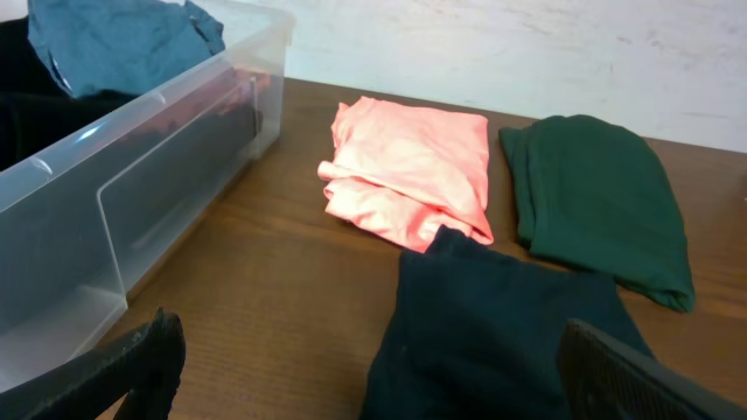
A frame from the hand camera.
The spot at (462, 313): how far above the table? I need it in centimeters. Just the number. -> 2.6
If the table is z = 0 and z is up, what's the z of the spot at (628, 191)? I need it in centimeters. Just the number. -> 4.2
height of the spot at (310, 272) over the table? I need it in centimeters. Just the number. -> 0.0
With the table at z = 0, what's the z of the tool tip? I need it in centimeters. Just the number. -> 14.9
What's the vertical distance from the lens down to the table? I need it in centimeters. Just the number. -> 23.6
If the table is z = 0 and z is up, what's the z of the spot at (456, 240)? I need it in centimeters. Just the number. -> 2.3
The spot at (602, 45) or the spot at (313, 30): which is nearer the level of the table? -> spot at (313, 30)
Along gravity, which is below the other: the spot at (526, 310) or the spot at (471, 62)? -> spot at (526, 310)
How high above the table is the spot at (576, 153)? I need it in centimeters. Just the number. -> 4.6
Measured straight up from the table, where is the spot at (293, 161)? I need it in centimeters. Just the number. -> 0.0
